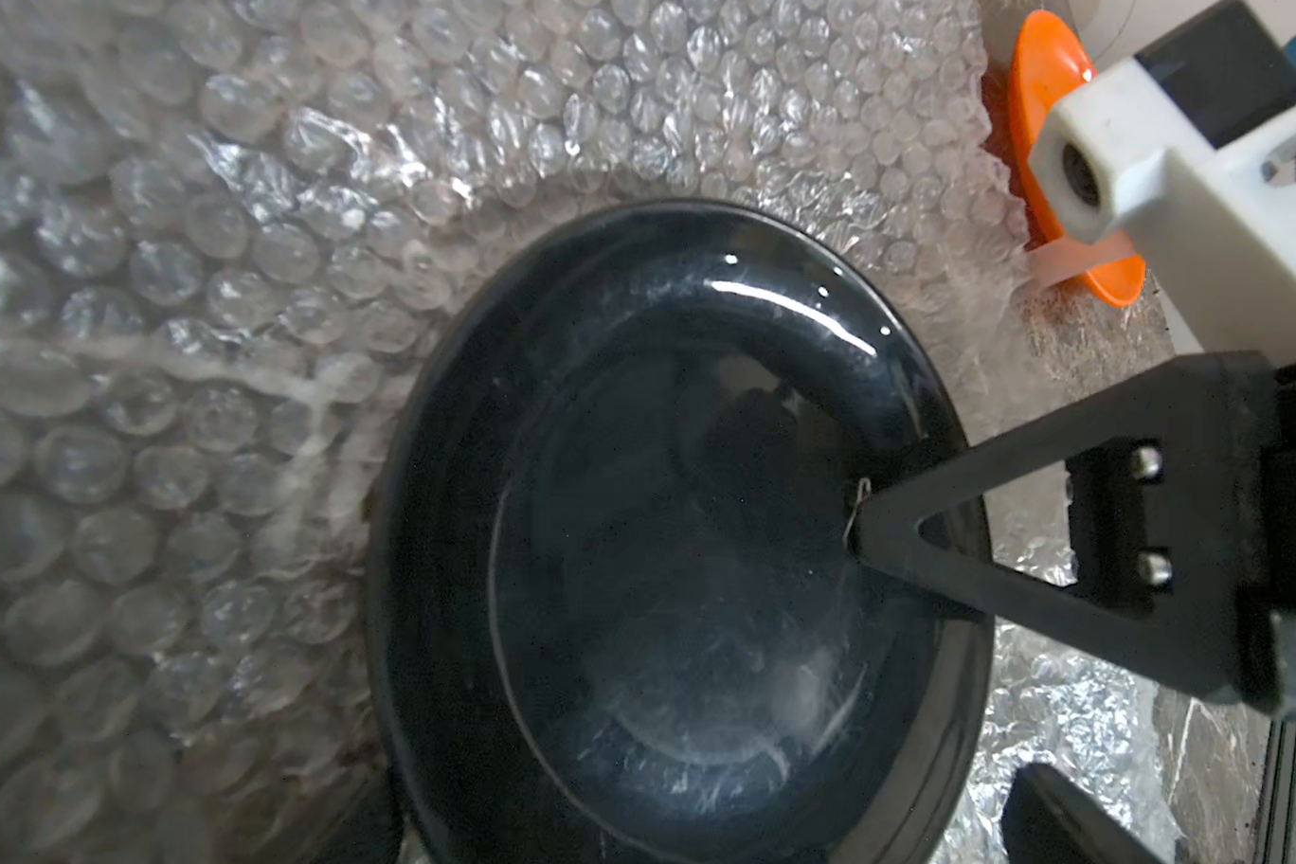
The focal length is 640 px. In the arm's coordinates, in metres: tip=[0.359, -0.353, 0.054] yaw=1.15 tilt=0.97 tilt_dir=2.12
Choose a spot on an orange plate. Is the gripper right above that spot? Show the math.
Orange plate: at (1055, 66)
Where the gripper would land: (580, 764)
Error right in the image ~ 0.255 m
Error up in the image ~ 0.294 m
Image right, in the arm's axes = (cos(yaw), sin(yaw)) = (cos(1.15), sin(1.15)) = (0.408, 0.913)
Image up, in the arm's axes = (-sin(yaw), cos(yaw)) = (-0.913, 0.408)
Move = error right * image right + error up * image up = 0.255 * (0.408, 0.913) + 0.294 * (-0.913, 0.408) = (-0.164, 0.353) m
Target = tip + move = (0.359, -0.353) + (-0.164, 0.353) = (0.195, 0.000) m
Distance to move = sqrt((-0.164)**2 + 0.353**2) = 0.389 m
Lined up (within 0.02 m)? 0.389 >= 0.02, so no
